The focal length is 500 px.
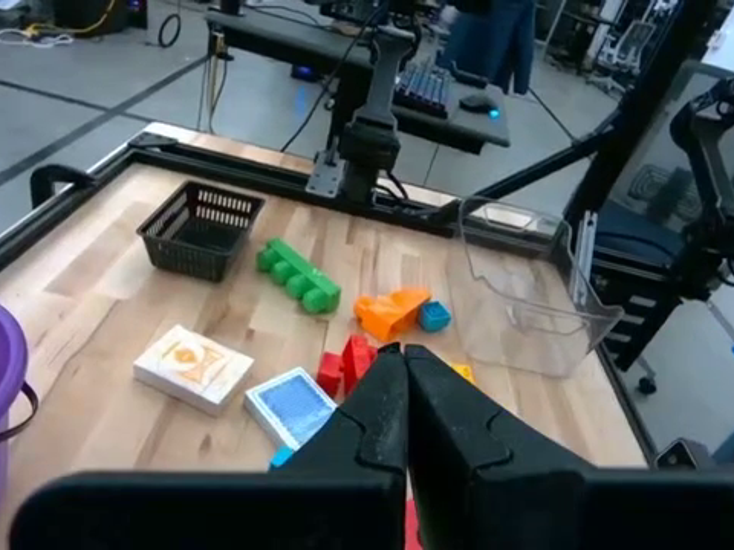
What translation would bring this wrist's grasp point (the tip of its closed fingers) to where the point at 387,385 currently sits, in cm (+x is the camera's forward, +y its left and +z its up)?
(-2.5, 0.5, 0.1)

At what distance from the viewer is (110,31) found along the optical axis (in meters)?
4.339

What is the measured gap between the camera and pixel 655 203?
2.029m

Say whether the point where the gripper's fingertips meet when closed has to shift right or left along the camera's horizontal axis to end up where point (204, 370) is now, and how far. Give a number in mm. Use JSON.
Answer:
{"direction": "left", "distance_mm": 161}

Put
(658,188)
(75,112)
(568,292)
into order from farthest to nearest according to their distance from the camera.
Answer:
(75,112) > (658,188) > (568,292)

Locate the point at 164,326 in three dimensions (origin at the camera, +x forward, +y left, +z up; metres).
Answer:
(0.519, 0.215, -0.054)

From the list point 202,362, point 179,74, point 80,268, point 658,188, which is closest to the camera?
point 202,362

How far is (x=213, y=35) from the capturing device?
123.0 cm

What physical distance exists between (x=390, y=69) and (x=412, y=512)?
733 millimetres

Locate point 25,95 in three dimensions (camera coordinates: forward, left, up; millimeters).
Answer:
(2957, 2081, 1093)

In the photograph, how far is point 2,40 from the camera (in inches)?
142.31

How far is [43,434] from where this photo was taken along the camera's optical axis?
1.280ft

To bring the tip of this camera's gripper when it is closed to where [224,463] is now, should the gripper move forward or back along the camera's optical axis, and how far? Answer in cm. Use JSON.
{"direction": "forward", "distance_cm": 30.0}

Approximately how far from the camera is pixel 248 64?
426.0 cm

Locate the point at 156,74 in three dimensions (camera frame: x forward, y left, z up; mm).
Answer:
(3811, 1635, 1561)

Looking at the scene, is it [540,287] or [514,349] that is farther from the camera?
[540,287]

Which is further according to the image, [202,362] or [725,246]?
[725,246]

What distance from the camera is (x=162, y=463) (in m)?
0.395

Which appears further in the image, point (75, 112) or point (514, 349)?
point (75, 112)

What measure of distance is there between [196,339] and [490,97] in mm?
1248

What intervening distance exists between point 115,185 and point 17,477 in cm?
47.2

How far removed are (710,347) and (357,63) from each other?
2180 mm

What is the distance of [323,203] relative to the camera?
81.9 centimetres

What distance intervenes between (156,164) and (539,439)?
2.756 feet

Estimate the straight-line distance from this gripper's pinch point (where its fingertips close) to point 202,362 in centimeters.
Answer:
39.9

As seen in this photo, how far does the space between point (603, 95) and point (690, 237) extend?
17.203ft

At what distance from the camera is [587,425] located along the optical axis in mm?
550
